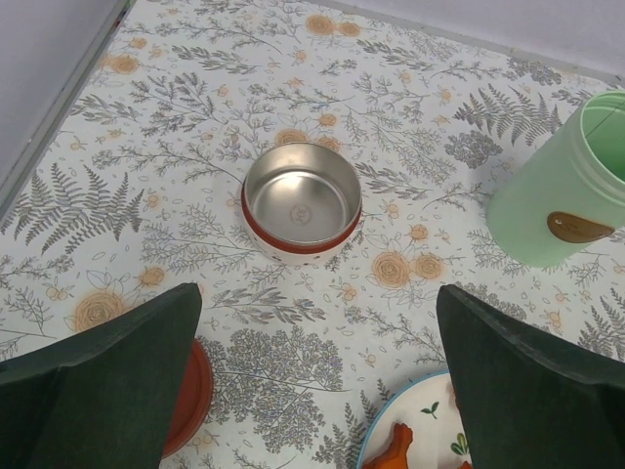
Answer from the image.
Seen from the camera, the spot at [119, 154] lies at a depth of 45 cm.
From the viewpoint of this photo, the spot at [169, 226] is 42 cm away.
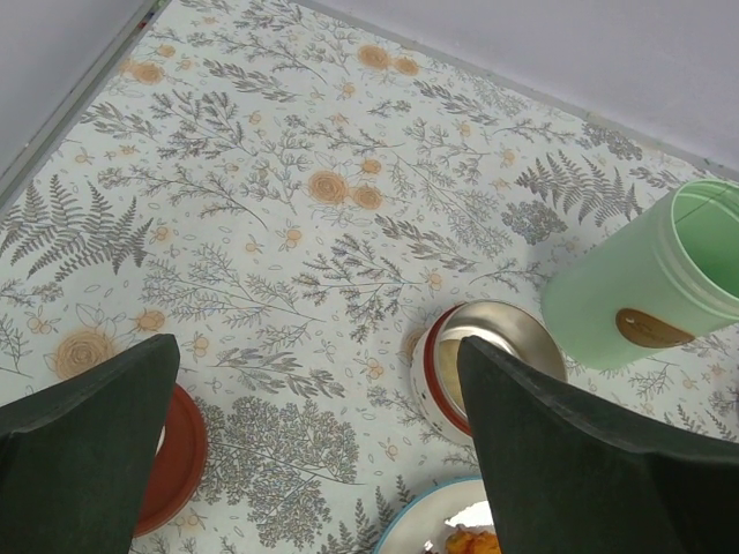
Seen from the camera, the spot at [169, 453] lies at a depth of 33 cm.
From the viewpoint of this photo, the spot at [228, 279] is 42 cm away.
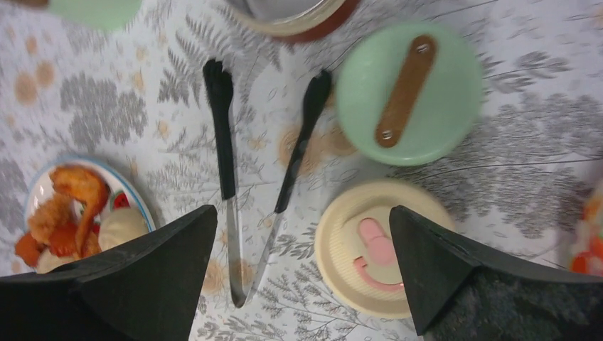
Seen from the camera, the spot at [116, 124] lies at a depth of 34 cm.
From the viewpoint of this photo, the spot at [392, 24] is 24 cm away.
